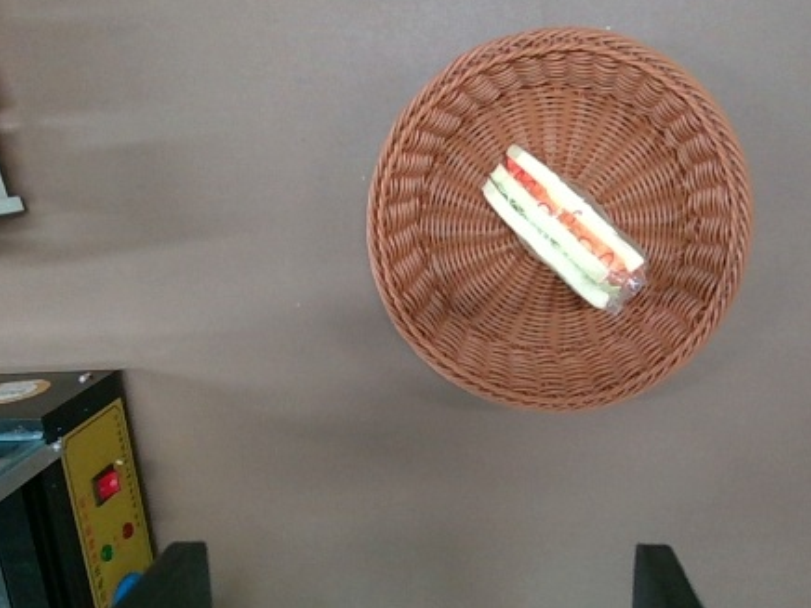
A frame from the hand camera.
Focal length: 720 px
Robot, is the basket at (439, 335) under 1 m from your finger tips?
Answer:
Yes.
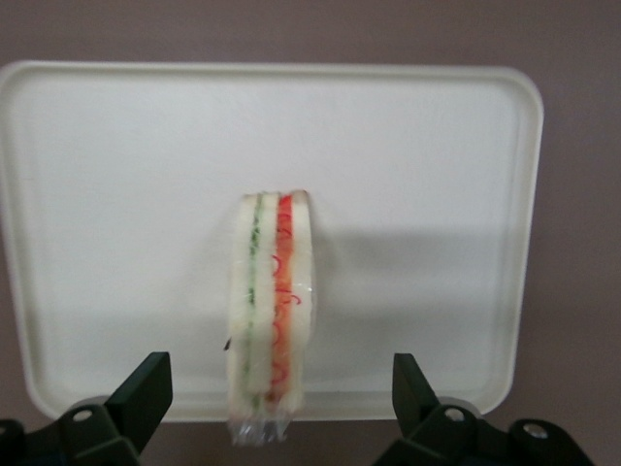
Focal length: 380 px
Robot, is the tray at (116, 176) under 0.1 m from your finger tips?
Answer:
No.
